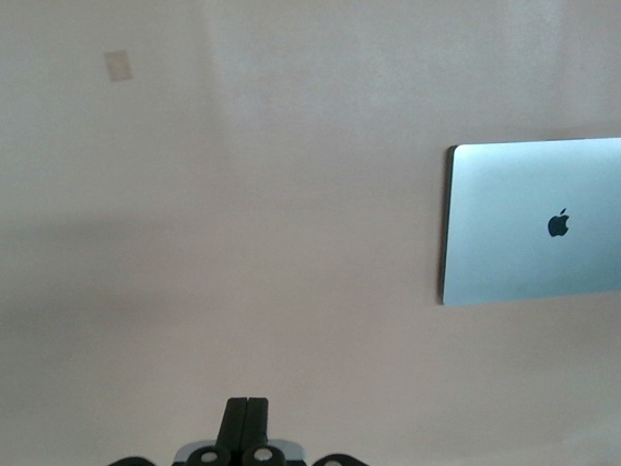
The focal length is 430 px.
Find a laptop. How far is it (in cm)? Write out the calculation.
Pixel: (535, 208)
Endpoints: (531, 142), (531, 298)
Size in the image = 298 − 142 = 156 px
Physical size ≈ 21.1 cm
Distance from the camera = focal length × physical size / size in the image = 430 × 21.1 / 156 = 58.2 cm
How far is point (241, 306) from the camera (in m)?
0.543
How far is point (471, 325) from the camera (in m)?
0.591
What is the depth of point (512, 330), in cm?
60.2
